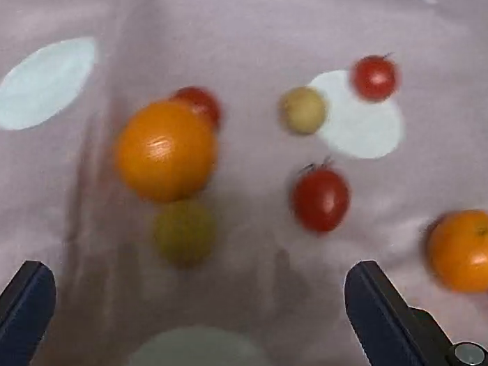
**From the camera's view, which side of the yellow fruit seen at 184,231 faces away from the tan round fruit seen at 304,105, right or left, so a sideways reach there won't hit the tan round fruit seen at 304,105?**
left

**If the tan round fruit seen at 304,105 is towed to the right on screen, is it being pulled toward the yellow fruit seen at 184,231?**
no

